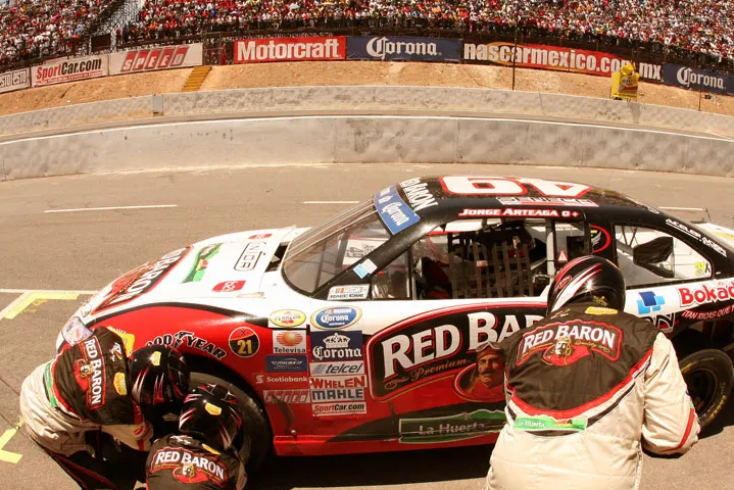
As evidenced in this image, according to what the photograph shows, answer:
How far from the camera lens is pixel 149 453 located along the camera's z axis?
343cm

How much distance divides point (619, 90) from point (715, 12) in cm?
2034

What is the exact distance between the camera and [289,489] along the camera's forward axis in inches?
171

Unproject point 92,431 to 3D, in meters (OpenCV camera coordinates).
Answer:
(-1.54, 1.05, 3.84)

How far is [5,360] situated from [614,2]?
115ft

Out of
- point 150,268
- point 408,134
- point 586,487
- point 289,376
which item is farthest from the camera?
point 408,134

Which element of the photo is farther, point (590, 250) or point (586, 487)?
point (590, 250)

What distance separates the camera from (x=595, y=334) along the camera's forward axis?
91.9 inches

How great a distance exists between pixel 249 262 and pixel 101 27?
30719 millimetres

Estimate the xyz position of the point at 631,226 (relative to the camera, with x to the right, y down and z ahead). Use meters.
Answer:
(1.83, -0.13, 4.51)

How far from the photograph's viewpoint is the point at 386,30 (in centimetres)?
2607

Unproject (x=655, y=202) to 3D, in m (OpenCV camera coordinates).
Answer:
(5.68, -0.83, 12.79)

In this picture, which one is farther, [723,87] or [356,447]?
[723,87]

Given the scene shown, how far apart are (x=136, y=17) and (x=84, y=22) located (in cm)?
242

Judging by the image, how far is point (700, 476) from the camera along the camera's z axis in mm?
4313

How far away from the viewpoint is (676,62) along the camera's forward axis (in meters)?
27.7

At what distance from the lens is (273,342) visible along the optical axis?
3999 mm

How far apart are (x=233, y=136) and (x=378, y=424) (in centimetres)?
1199

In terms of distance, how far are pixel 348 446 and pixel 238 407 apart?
2.85ft

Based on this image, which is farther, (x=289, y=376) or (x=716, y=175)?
(x=716, y=175)

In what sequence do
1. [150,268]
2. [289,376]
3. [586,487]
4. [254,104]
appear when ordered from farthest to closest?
[254,104] > [150,268] > [289,376] > [586,487]

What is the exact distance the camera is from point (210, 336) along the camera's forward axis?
4009 mm

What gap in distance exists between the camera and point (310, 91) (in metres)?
23.1
